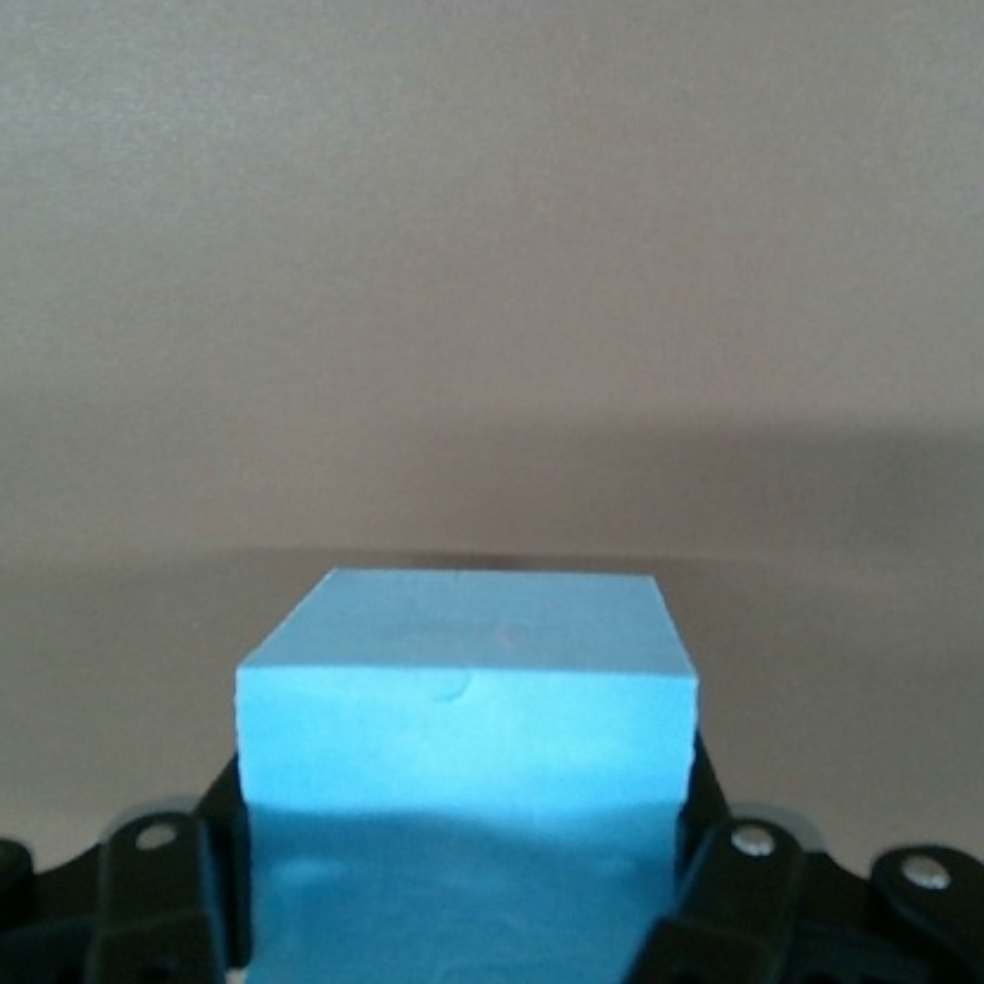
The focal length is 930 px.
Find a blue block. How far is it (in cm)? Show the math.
Location: (470, 739)
Opposite edges: (241, 776), (687, 776)
Span in pixels = 687 - 241 = 446 px
Actual span ≈ 6.0 cm
Depth = focal length * actual span / span in pixels = 930 * 6.0 / 446 = 12.5 cm
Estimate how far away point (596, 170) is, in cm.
20.4
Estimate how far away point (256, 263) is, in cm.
20.6
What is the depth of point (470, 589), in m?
0.165
